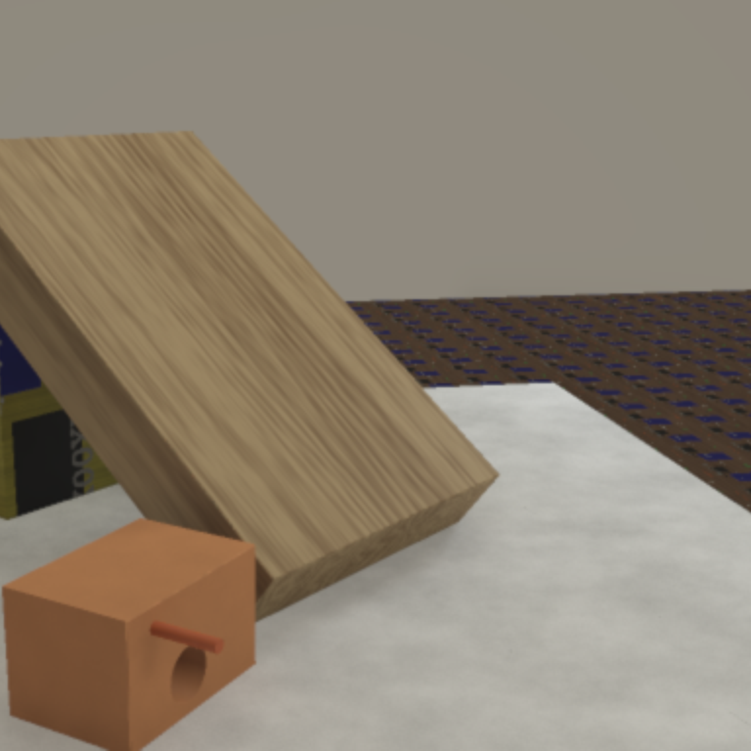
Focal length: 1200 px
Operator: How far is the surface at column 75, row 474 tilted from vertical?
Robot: about 0 degrees
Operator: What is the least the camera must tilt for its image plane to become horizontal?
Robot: about 76 degrees
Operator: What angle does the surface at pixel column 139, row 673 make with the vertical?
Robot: about 0 degrees
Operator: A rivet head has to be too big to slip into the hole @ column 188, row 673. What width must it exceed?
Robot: about 21 mm
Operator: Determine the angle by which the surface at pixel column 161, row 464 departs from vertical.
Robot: about 0 degrees
